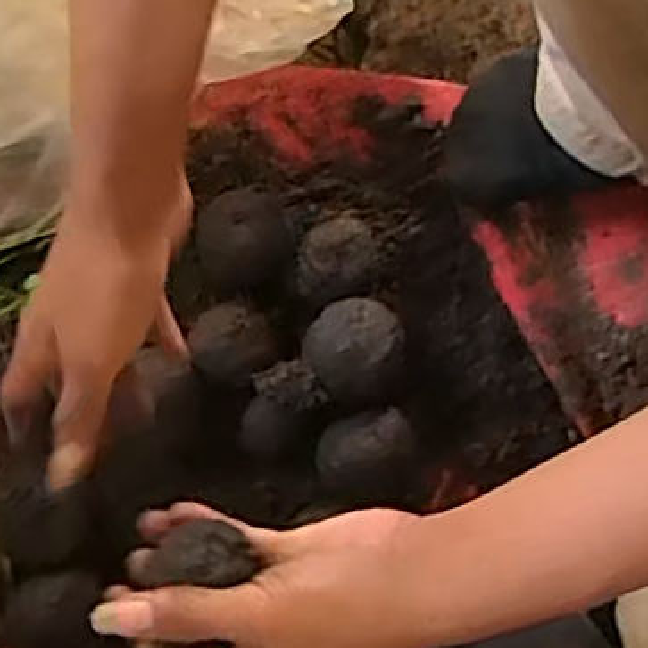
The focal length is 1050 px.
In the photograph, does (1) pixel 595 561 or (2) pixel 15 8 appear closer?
(1) pixel 595 561

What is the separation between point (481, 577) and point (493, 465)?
0.269 m

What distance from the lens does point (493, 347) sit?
65.0cm

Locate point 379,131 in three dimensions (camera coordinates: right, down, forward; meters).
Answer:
(0.036, -0.124, 0.665)

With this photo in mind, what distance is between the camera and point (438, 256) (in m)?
0.652

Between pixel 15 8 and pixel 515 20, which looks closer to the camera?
pixel 15 8

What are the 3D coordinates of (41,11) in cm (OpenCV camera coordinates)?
(-13.0, -14.5, 47.8)

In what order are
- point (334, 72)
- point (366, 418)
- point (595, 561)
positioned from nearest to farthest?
point (595, 561), point (366, 418), point (334, 72)

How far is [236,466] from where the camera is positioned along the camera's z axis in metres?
0.642

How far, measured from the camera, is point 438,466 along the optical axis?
0.642m

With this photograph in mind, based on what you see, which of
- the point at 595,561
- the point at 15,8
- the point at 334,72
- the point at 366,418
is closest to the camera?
the point at 595,561

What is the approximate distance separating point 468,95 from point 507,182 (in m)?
0.065

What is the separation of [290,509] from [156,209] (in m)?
0.290

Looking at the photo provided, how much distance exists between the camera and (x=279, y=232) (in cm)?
61.7

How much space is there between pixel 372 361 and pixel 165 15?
0.962ft

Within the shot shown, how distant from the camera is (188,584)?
1.333 feet

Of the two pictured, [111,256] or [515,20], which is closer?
[111,256]

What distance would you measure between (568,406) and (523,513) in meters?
0.275

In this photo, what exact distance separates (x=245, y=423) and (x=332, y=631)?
0.247 m

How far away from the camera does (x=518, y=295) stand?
0.653m

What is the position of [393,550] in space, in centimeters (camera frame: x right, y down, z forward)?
(2.6, 8.4, 39.3)

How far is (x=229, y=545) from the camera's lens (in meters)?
0.425

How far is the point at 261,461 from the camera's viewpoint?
641 mm
